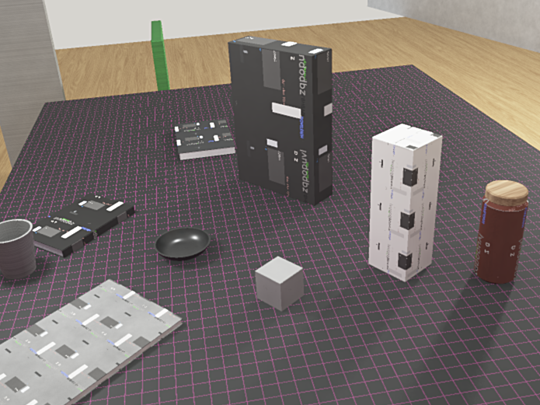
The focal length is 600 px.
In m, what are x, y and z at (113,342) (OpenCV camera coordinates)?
(-0.213, 0.190, 0.817)

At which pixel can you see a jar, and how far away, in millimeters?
(501,232), 855 millimeters

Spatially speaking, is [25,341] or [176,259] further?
[176,259]

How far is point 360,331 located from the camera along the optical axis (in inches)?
32.54

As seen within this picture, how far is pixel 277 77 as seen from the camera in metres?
1.076

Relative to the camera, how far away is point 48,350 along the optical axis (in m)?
0.810

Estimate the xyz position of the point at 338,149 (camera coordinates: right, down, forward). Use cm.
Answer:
(15.6, -12.1, 137.2)

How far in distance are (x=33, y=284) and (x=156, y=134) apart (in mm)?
639

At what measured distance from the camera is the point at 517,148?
1.329m

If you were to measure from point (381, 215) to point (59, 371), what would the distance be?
0.500m

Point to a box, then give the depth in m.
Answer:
[403, 200], 0.861 m

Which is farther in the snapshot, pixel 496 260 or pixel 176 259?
pixel 176 259

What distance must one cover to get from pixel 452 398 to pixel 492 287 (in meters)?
0.240

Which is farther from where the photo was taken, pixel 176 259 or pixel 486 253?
pixel 176 259

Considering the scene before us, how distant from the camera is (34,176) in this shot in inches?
52.24

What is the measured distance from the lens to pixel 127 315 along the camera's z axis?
867mm

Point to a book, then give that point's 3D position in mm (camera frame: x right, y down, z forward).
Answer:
(203, 139), at (-157, -150, 1420)

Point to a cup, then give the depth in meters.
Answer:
(15, 251), 0.948 meters

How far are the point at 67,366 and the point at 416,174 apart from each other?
0.535m

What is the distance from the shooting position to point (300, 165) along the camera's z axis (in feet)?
3.693

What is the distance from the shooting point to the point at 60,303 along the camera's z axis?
3.002 ft
